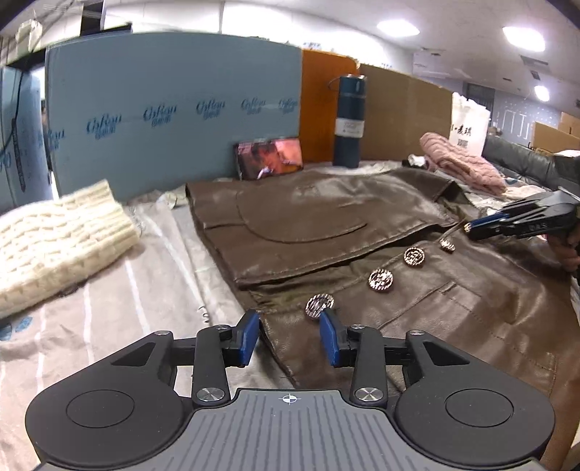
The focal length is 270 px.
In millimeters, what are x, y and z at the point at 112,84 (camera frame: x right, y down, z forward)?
(-248, -227, 261)

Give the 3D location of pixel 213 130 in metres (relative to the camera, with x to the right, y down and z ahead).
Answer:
(-0.131, -0.198, 0.410)

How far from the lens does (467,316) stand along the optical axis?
6.89 inches

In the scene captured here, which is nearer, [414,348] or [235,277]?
[414,348]

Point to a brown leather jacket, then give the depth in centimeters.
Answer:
[363, 225], 30.3 centimeters

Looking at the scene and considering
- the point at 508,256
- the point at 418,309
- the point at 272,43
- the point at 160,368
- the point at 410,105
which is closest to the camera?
the point at 160,368

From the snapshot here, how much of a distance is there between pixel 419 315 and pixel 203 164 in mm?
396

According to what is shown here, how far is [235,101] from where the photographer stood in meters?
0.413

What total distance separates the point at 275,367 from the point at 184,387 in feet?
0.178

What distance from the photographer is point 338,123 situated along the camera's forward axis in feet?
1.887

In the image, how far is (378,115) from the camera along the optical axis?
65.2cm

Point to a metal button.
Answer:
(319, 305)

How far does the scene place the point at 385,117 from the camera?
0.662 m

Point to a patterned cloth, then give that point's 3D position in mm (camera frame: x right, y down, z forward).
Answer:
[119,308], at (-135, 47, 178)

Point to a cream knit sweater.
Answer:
(54, 239)

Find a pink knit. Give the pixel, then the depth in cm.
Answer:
(468,163), 51.5 cm

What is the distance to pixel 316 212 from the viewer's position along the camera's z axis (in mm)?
324

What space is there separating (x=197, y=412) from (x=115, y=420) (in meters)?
0.021

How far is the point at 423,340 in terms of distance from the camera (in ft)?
0.278

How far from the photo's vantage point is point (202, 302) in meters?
0.190

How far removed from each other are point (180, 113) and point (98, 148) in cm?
13.8

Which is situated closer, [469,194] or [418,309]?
[418,309]
